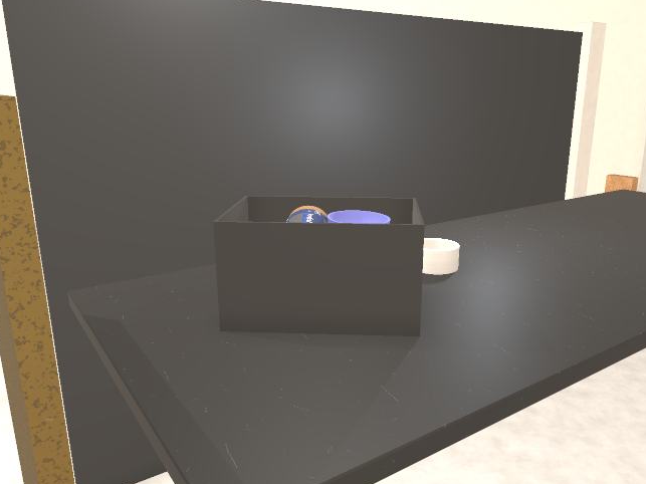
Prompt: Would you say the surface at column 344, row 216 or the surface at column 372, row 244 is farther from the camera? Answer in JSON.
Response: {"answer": "surface at column 344, row 216"}

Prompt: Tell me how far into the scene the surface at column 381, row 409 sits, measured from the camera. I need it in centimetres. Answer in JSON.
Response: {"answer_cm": 63.1}

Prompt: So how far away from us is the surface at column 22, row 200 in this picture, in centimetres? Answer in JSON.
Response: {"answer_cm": 32.1}

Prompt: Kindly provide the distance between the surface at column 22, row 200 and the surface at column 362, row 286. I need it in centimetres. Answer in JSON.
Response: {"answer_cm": 53.9}

